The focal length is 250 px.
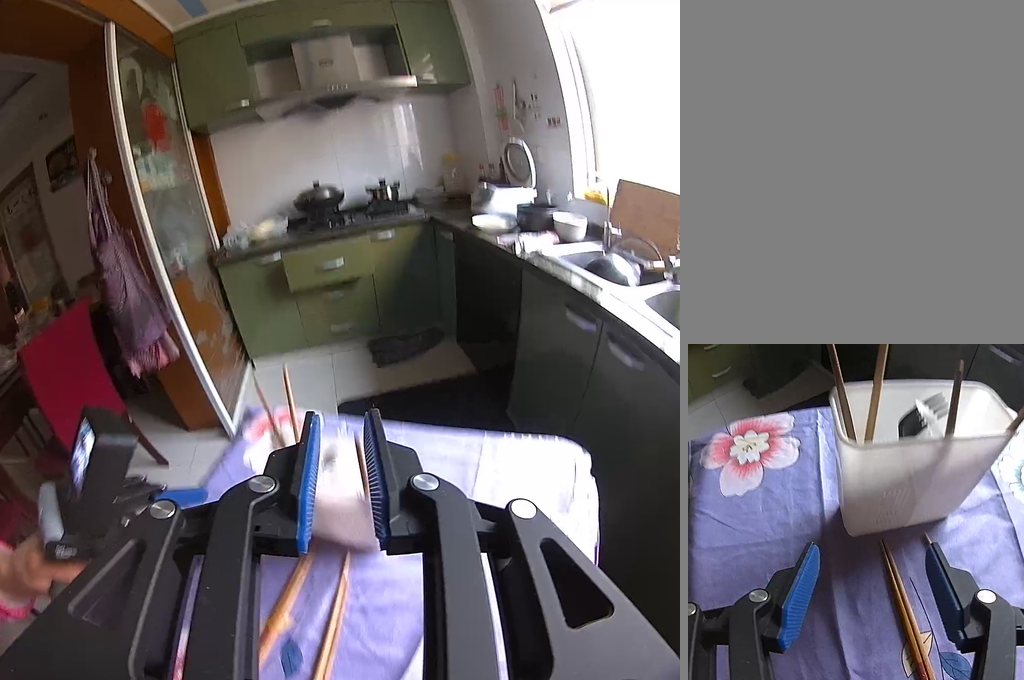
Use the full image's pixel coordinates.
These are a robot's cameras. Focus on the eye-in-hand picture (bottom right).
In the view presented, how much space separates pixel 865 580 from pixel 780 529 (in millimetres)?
113

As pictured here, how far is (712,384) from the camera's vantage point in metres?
1.334

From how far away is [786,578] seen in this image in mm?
92

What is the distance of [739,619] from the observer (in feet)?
0.222

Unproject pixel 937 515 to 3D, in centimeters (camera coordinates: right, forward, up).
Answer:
(9.4, 27.9, -0.5)

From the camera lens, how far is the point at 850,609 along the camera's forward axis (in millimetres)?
245

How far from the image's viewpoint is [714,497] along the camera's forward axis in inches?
11.69

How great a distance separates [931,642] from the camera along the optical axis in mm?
230

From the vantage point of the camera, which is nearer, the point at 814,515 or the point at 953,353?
the point at 814,515

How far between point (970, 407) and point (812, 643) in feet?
0.899

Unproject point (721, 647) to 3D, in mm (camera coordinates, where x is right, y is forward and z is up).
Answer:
(-148, 213, -152)

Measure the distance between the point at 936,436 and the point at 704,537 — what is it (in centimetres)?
28.4

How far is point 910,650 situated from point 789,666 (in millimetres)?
124

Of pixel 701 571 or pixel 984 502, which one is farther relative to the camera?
pixel 984 502

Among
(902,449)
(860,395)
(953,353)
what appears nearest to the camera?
(902,449)

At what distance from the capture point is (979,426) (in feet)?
0.659

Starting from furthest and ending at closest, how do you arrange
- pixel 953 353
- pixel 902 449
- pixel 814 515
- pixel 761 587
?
1. pixel 953 353
2. pixel 814 515
3. pixel 761 587
4. pixel 902 449

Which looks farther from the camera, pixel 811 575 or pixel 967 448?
pixel 967 448

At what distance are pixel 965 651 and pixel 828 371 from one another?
1.806m

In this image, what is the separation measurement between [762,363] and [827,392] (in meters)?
0.561

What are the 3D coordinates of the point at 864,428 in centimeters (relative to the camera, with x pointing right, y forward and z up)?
(0.7, 19.7, 6.9)

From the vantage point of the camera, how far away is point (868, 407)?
18.2cm

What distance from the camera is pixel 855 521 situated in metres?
0.242
